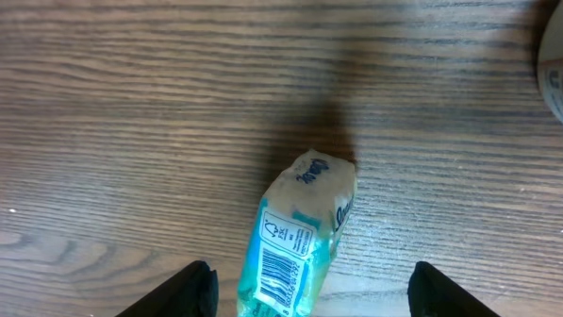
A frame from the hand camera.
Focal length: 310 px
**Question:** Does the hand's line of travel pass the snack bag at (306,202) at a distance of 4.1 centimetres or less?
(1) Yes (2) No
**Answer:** 1

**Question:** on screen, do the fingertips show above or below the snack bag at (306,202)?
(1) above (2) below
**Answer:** 2

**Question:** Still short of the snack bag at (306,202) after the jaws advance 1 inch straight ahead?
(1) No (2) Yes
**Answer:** 1

